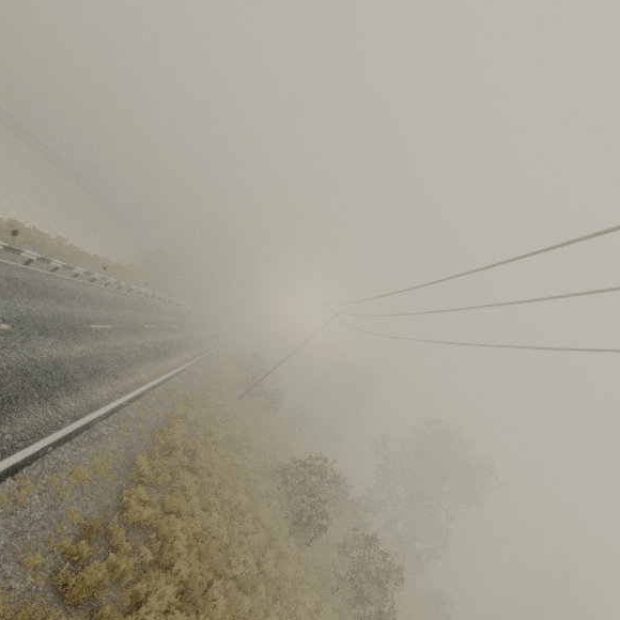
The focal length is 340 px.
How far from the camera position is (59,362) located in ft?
37.3

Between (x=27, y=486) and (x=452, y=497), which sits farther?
(x=452, y=497)

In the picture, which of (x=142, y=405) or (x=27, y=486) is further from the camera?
(x=142, y=405)

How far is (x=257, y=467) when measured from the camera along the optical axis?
19.3m

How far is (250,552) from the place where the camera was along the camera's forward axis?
488 inches

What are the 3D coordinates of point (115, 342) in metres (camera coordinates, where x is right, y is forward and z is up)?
(-9.29, 16.74, -1.59)

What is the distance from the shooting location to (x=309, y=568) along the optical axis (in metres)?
14.9

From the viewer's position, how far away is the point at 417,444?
1281 inches

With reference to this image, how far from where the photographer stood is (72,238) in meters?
28.8

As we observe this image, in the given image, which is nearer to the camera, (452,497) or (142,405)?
(142,405)

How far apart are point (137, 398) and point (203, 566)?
7358 mm

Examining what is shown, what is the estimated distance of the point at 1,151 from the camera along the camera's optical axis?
108 ft

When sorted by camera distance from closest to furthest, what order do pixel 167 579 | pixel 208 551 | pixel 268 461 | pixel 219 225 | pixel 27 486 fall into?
pixel 27 486
pixel 167 579
pixel 208 551
pixel 268 461
pixel 219 225

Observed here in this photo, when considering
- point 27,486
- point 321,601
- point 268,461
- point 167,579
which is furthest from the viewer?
point 268,461

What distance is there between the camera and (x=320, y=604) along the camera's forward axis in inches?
542

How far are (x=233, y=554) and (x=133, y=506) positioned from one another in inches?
159

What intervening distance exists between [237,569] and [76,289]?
50.3ft

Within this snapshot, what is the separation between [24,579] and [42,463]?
107 inches
